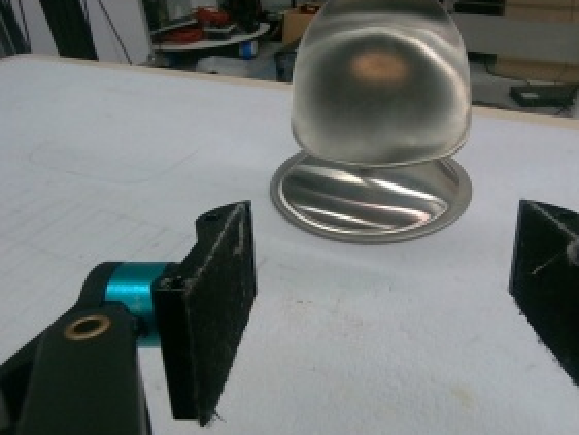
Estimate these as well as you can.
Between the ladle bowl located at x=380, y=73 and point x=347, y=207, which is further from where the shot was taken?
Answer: point x=347, y=207
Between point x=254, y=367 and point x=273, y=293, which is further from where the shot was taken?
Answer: point x=273, y=293
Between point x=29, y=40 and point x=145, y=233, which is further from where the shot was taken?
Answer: point x=29, y=40
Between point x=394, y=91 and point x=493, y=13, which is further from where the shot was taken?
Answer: point x=493, y=13
